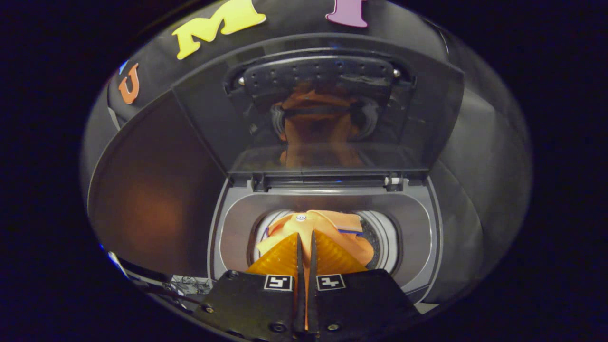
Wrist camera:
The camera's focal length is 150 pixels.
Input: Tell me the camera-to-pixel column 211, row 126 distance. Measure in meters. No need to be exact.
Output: 0.17 metres
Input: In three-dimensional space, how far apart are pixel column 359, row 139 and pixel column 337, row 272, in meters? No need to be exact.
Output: 0.16 metres
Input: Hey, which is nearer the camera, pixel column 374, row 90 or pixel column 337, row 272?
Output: pixel column 337, row 272
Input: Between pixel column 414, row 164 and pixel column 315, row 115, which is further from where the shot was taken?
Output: pixel column 414, row 164
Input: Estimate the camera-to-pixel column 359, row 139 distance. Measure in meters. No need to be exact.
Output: 0.18 metres
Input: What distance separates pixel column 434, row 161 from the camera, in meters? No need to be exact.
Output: 0.18 metres
